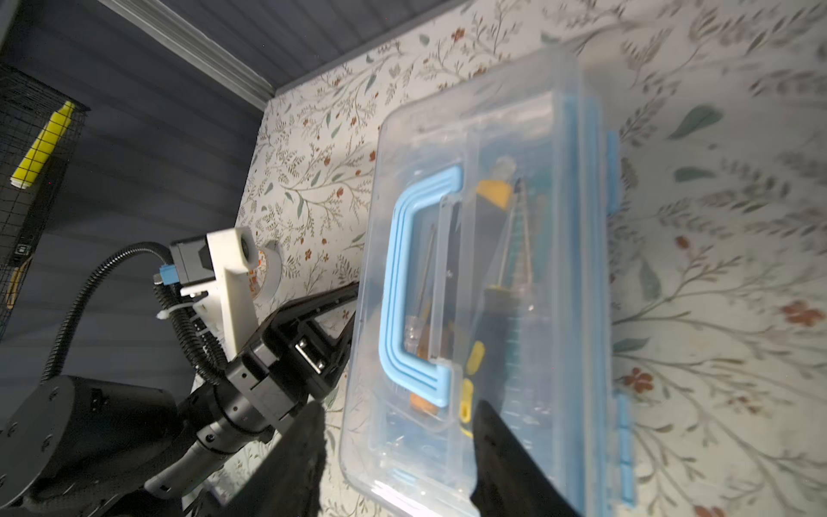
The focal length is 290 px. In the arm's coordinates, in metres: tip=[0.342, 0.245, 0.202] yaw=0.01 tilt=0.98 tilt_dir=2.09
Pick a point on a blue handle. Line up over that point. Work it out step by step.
Blue handle: pixel (420, 375)
Going straight down, the gripper lands at: (531, 383)
Error right in the image: about -0.032 m
Error up in the image: about 0.009 m
Image right, in the arm's axes = (cos(yaw), sin(yaw)) = (cos(0.01), sin(0.01)) = (1.000, 0.010)
Image up, in the arm's axes = (-sin(yaw), cos(yaw)) = (-0.010, 1.000)
Move = error right * image right + error up * image up = -0.032 * (1.000, 0.010) + 0.009 * (-0.010, 1.000) = (-0.032, 0.009) m
New position = tip + move = (0.342, 0.245) + (-0.032, 0.009) = (0.310, 0.254) m
Length of the move = sqrt((-0.032)^2 + 0.009^2) = 0.033 m
Already lined up (within 0.02 m)? 0.033 >= 0.02, so no
